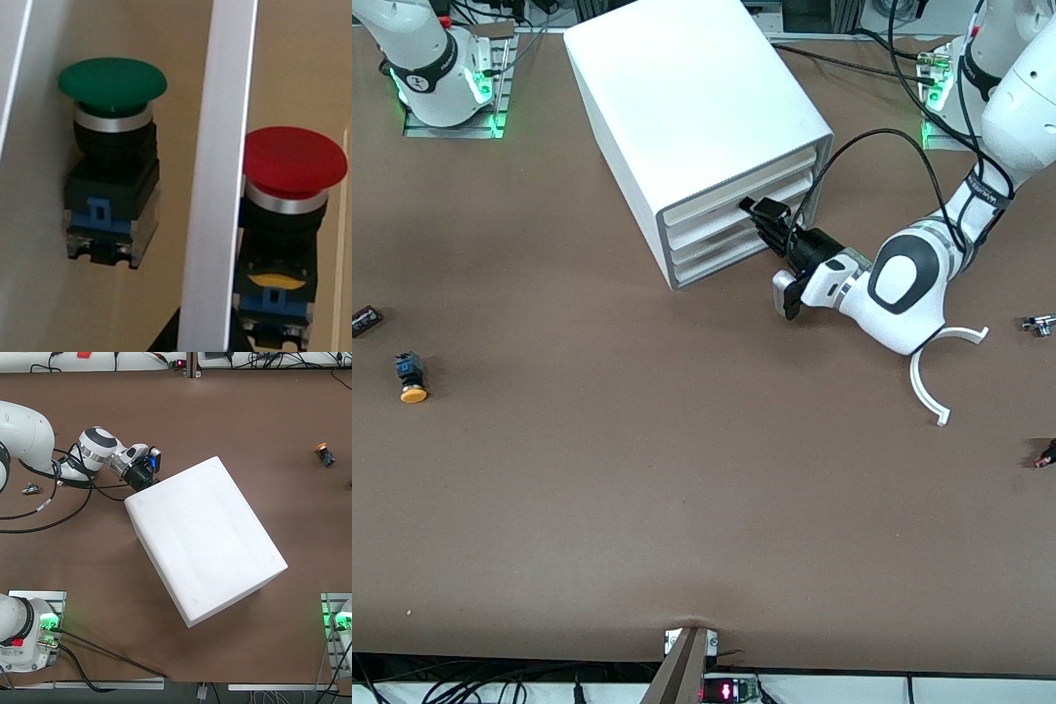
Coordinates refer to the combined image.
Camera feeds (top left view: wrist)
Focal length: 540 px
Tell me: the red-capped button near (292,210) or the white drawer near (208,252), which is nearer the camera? The white drawer is closer to the camera.
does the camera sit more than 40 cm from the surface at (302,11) No
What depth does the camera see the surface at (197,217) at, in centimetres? It's roughly 13.8 cm from the lens.
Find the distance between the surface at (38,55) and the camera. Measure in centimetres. I'd estimate 17.2 cm.
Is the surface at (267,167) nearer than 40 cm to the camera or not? Yes
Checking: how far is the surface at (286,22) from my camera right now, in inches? 9.0 in, roughly.
